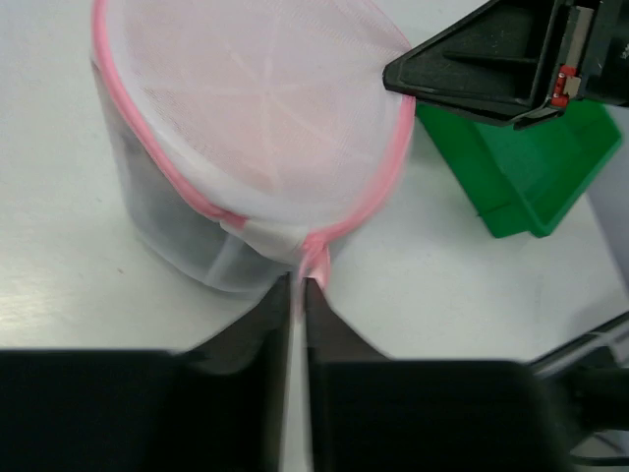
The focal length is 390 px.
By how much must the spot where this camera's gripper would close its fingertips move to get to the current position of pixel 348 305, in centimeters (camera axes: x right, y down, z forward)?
(3.6, 3.9, 18.1)

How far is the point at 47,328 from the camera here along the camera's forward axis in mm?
222

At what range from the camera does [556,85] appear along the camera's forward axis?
0.635ft

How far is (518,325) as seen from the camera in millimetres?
436

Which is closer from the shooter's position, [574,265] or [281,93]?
[281,93]

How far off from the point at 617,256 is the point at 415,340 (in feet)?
1.62

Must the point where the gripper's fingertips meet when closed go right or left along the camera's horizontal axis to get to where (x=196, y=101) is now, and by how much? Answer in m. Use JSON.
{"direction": "left", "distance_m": 0.041}

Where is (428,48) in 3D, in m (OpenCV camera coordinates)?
(0.065, -0.108, 0.217)

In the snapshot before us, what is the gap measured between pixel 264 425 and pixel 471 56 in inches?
8.68

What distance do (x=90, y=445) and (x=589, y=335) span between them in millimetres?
614

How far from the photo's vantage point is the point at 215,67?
0.16m

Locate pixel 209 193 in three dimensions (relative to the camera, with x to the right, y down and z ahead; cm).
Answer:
(-3.8, -1.7, 14.1)

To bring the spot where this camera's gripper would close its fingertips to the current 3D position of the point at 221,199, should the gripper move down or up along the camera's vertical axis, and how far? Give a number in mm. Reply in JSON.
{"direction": "up", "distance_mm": 32}

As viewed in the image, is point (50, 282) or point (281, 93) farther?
point (50, 282)

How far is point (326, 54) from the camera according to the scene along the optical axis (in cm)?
20.0

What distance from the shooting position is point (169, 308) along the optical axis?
25.8 centimetres

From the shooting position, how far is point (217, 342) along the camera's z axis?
0.08 meters

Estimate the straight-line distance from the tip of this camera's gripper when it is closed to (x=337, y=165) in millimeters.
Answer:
61

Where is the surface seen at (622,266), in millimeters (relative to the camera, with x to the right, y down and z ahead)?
(505, 46, 621)

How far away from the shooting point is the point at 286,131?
17.2cm

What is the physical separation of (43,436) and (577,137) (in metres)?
0.78

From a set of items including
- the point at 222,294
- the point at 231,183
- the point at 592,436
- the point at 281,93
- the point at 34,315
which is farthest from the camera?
the point at 592,436

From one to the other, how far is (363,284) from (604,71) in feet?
0.73

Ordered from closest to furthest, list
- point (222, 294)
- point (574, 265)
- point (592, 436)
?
1. point (222, 294)
2. point (592, 436)
3. point (574, 265)

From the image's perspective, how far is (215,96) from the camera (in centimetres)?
15.8

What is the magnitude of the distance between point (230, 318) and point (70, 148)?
0.16 meters

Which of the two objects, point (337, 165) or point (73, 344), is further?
point (73, 344)
